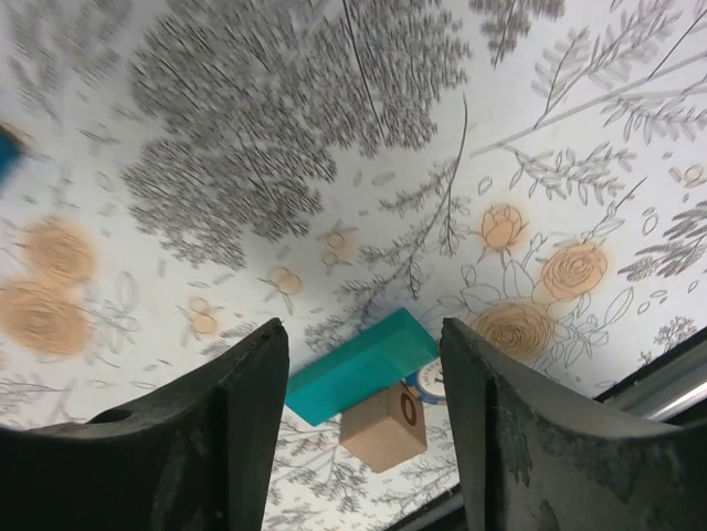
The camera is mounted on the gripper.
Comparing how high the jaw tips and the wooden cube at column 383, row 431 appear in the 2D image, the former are higher.
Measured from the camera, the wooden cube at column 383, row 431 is 0.22 m away.
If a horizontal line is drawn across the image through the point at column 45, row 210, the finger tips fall below it.
